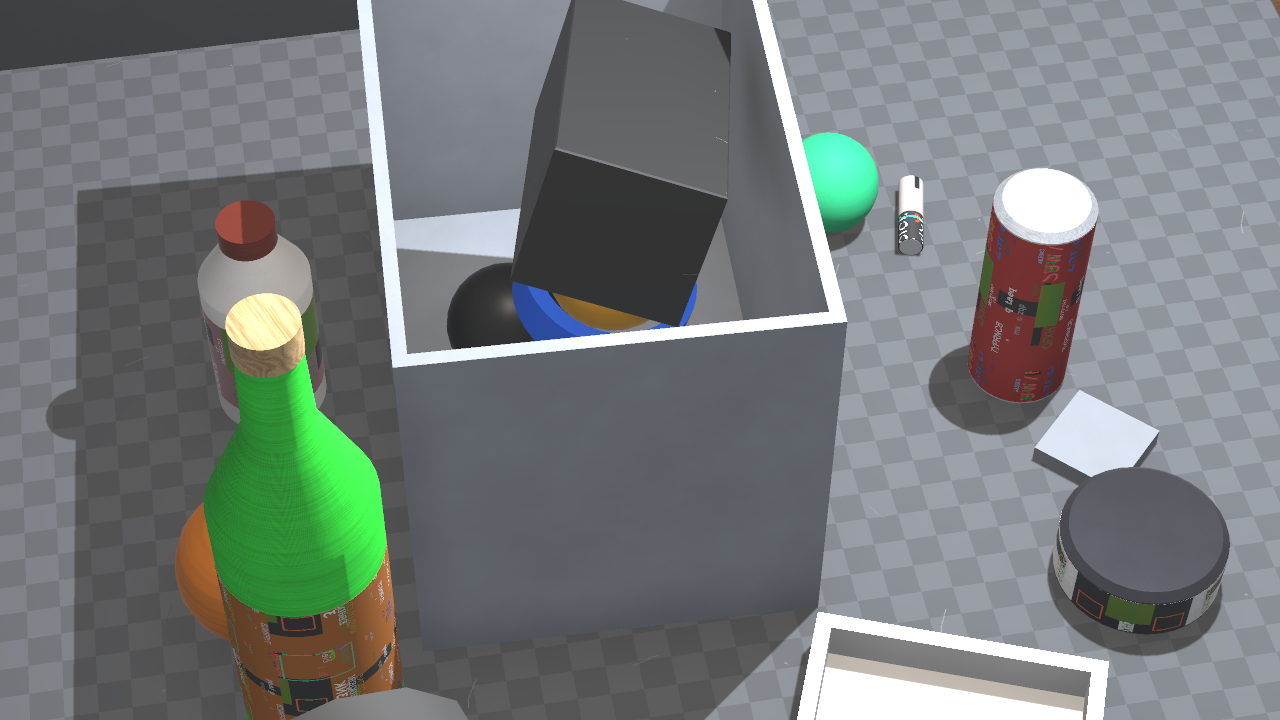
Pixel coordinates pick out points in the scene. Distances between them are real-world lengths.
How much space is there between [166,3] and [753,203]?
52.7cm

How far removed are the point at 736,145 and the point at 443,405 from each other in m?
0.307

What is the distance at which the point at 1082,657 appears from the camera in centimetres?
123.6

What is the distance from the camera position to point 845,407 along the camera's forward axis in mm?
1369

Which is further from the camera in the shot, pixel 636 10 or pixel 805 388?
pixel 636 10

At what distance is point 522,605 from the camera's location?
1.248m

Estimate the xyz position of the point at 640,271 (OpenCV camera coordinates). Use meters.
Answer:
(0.000, -0.041, 1.184)

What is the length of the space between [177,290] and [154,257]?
0.030 metres

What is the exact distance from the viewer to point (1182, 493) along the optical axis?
1.289 meters

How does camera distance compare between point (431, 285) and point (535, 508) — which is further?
point (431, 285)

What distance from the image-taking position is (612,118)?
1.186 meters

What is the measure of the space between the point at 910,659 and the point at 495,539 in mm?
217

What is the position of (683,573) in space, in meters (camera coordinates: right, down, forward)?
(0.021, 0.105, 1.246)

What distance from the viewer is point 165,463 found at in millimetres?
1342

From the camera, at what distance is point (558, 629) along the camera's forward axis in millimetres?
1268

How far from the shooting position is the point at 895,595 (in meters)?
1.290

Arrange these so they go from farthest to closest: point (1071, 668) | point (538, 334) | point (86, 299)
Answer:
point (86, 299) > point (538, 334) > point (1071, 668)
